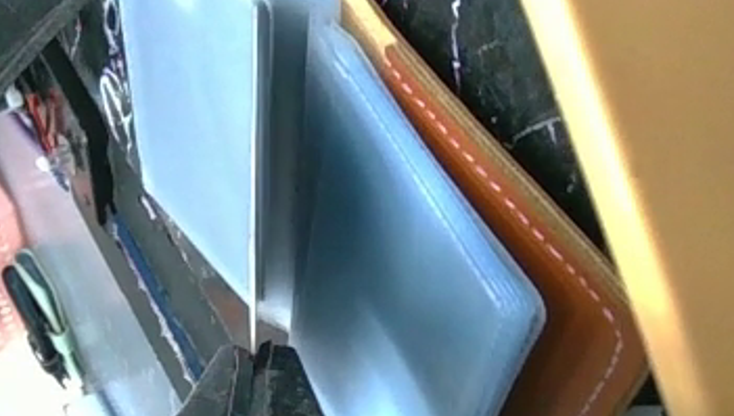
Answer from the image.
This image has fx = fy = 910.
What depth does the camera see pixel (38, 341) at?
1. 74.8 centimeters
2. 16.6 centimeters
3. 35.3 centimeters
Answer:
1. 74.8 centimeters
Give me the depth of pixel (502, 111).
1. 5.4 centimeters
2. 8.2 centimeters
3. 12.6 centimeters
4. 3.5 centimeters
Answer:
3. 12.6 centimeters
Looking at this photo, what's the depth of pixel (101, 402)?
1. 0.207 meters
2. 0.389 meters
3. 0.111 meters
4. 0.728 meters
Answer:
4. 0.728 meters
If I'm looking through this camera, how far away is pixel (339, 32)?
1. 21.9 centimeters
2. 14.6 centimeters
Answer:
2. 14.6 centimeters
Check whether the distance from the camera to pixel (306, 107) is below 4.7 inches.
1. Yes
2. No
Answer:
2. No
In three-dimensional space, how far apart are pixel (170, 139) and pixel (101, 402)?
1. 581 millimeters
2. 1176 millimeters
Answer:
1. 581 millimeters
